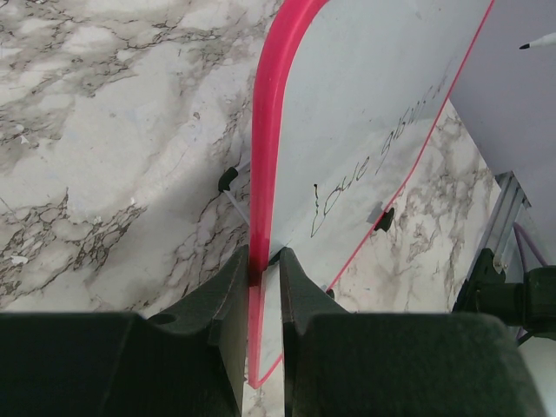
Relative to my fingertips, how far to the side is the whiteboard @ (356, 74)?
Options: left 3 cm | right 3 cm
right 3 cm
Given the gripper's current pointing direction, how far ahead of the fingertips is the whiteboard?
Options: 7 cm | 5 cm | 3 cm | 2 cm
3 cm
